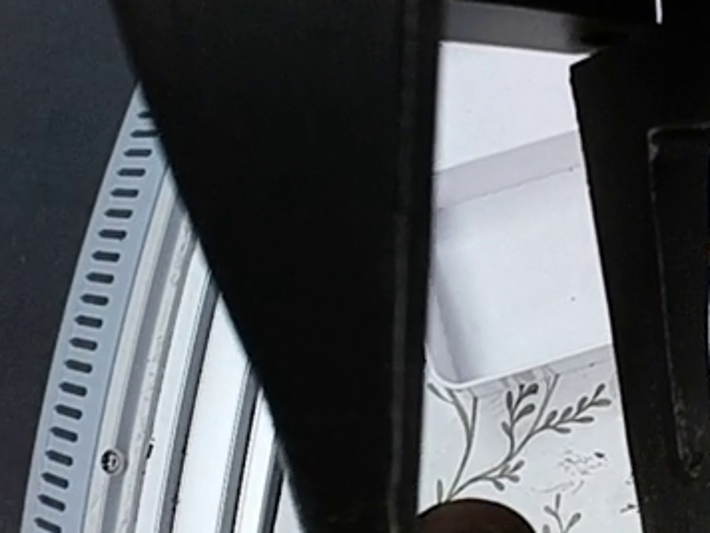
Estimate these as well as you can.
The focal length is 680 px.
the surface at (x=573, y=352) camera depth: 9.2 in
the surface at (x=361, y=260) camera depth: 1.6 in
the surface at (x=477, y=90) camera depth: 11.3 in
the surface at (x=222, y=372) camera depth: 11.3 in
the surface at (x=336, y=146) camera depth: 1.5 in
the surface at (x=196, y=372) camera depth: 11.4 in
